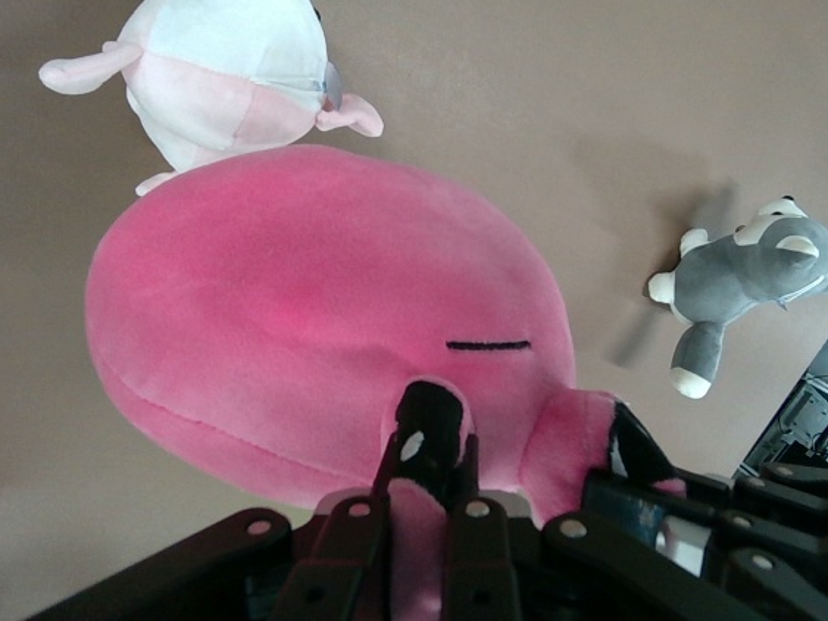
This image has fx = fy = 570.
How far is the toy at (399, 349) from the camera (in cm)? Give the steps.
True size: about 12.4 cm
Opposite edges: (206, 470), (542, 261)
Size in pixels = sqrt((542 - 206)^2 + (470 - 261)^2) = 396 px
Distance = focal length * true size / size in pixels = 570 * 12.4 / 396 = 17.8 cm
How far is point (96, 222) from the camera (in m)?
0.41
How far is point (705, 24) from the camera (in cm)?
61.8
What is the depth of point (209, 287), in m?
0.18
